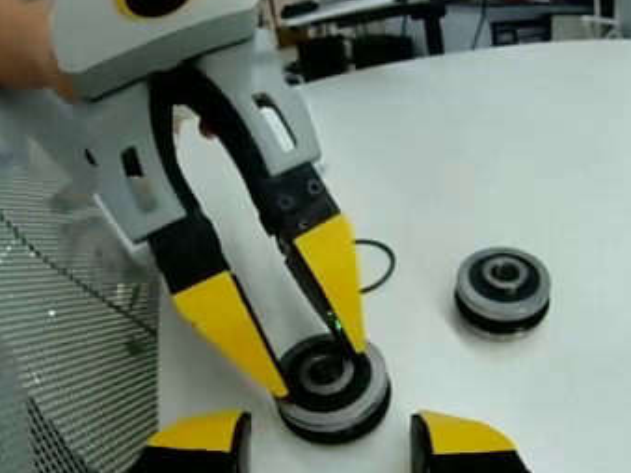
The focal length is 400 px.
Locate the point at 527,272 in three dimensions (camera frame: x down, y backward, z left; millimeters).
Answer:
(16, -149, -89)

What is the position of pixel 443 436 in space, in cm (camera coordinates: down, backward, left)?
(5.2, -8.8, -3.2)

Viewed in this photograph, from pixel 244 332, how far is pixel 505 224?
158 millimetres

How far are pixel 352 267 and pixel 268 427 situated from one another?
71 millimetres

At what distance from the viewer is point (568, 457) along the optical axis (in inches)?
3.86

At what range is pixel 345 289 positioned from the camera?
0.436 feet

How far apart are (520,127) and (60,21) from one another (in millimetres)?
336

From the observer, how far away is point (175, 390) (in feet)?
0.533

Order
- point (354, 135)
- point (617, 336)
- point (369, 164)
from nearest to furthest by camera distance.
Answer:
point (617, 336)
point (369, 164)
point (354, 135)

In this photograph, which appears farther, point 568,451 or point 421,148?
point 421,148

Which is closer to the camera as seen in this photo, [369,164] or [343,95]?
[369,164]

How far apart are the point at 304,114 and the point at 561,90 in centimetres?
38.3

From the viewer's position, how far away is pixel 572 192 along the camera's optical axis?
8.40 inches

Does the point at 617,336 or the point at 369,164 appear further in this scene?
the point at 369,164

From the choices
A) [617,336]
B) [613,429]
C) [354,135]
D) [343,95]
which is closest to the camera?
[613,429]

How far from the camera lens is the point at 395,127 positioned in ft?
1.150

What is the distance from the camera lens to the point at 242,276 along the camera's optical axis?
220mm

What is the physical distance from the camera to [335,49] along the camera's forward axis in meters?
2.457

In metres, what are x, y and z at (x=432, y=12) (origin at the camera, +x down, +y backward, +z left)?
(-0.421, -0.631, -0.218)

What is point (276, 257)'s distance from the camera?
228 mm

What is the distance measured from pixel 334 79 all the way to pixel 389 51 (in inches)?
64.59

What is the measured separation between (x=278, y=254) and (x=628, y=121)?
34.4 cm

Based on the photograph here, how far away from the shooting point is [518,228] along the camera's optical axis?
0.200 m
